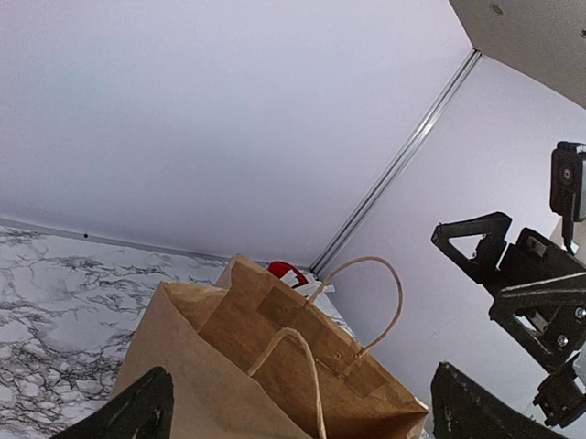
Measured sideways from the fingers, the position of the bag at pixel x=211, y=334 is 9.8 centimetres left.
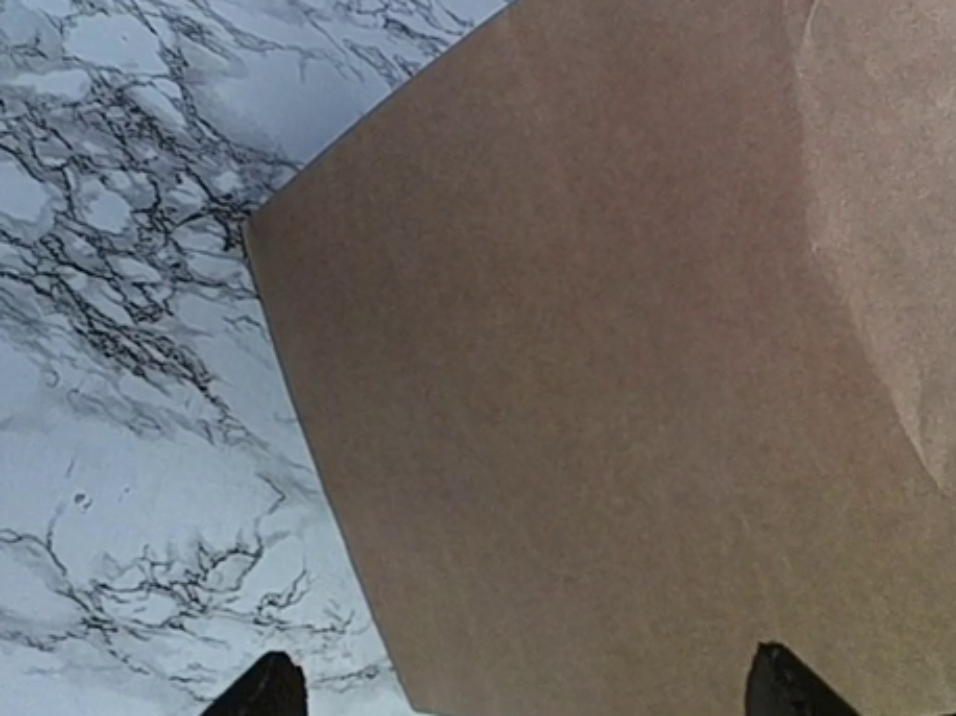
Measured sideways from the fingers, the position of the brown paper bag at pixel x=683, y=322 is 4.6 centimetres right.
